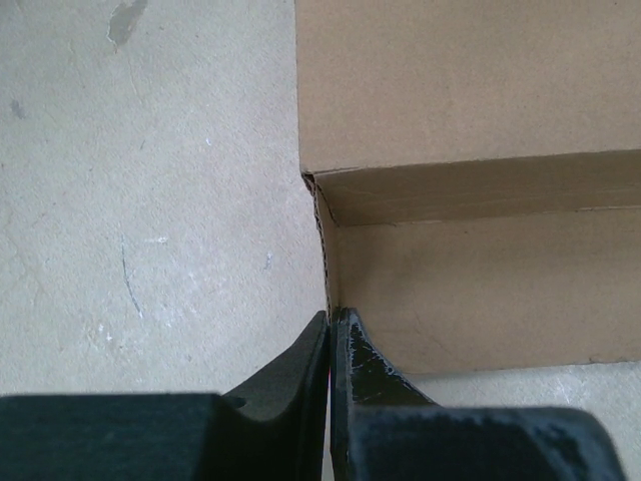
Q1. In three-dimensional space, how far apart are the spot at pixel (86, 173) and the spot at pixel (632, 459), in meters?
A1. 0.243 m.

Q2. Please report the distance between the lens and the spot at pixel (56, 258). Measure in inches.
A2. 7.5 in.

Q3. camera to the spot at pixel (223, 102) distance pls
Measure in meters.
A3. 0.193 m.

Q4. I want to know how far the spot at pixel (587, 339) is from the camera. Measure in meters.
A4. 0.149 m.

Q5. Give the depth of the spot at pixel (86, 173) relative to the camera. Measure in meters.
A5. 0.196 m.

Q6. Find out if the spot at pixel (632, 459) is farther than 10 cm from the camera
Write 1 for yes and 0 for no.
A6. 1

